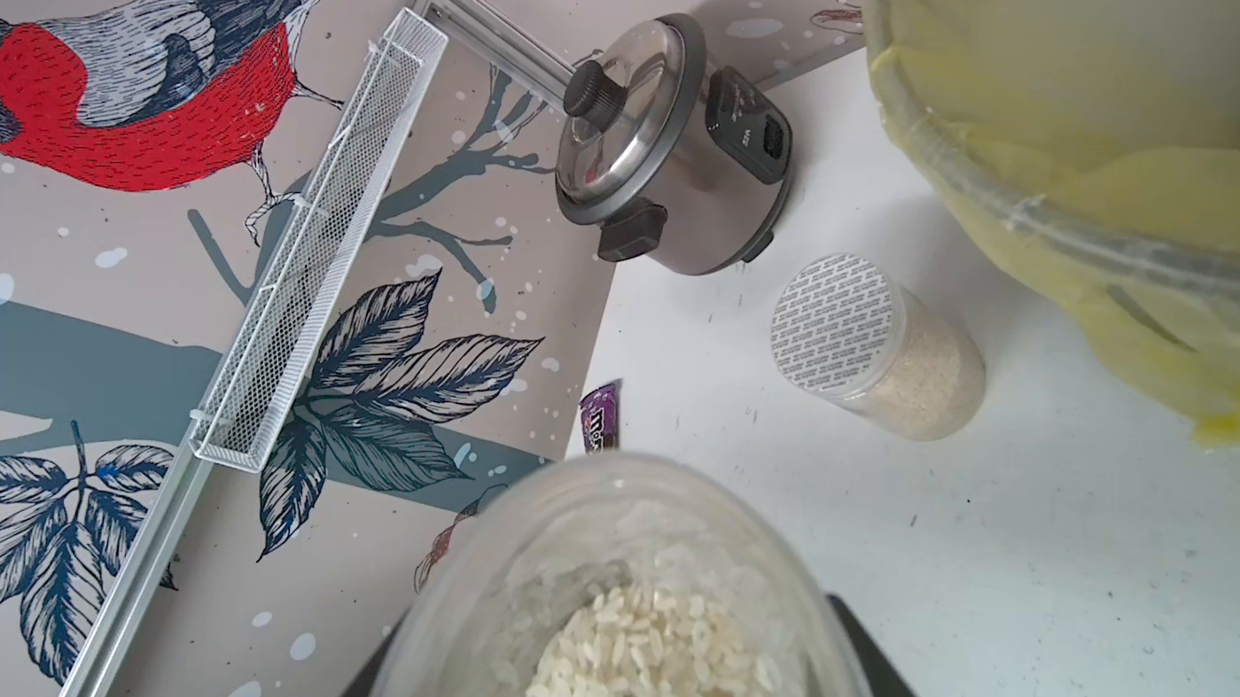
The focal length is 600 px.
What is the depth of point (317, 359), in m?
0.650
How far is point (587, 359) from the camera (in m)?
0.858
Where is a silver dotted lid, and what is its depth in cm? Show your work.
Pixel: (836, 317)
Opposite edges: (790, 380), (876, 267)
Size in the image = √((876 − 790)² + (380 − 267)²) = 142 px
Actual size ≈ 8.1 cm
Distance from the camera = focal length × actual size ÷ size in the image = 600 × 8.1 ÷ 142 = 34.2 cm
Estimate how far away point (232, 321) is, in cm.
60.6
